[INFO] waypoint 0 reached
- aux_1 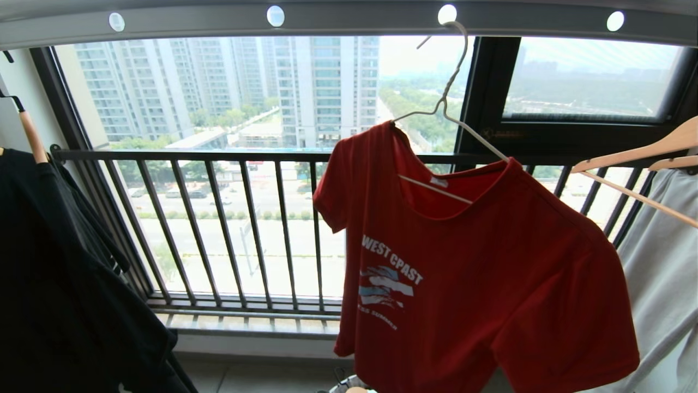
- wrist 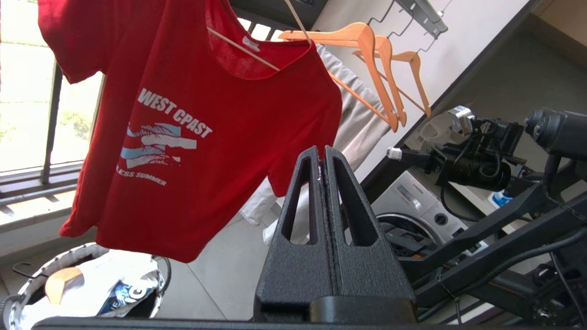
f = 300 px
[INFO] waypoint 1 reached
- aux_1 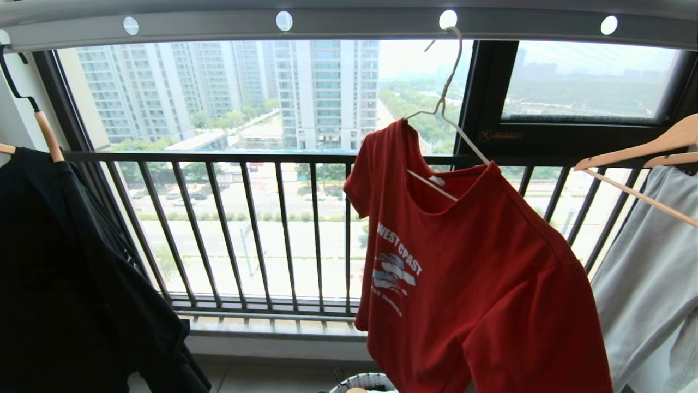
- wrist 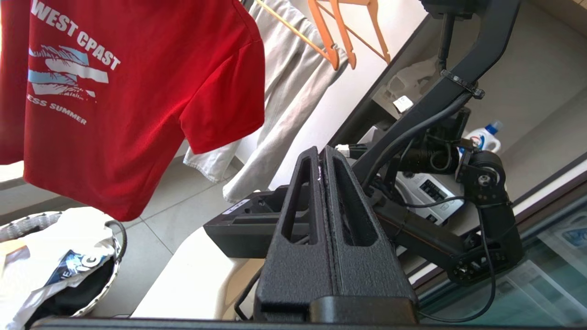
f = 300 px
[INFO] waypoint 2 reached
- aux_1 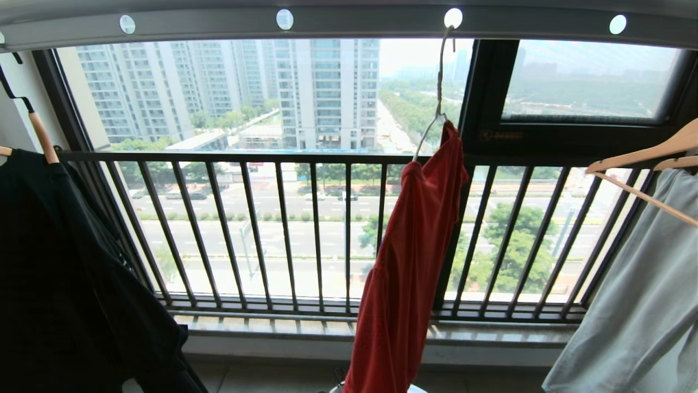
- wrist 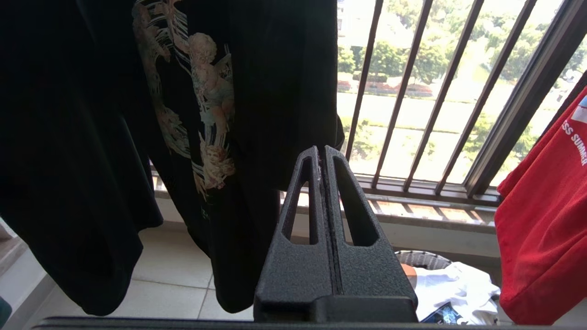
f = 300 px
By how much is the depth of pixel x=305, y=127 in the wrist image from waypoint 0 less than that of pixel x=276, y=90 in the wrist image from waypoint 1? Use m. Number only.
0.468
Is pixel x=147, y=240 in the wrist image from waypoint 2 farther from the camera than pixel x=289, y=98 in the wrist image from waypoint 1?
Yes.
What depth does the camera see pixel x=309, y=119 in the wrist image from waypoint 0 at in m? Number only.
0.533
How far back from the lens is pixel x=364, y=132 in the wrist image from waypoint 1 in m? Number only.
1.755
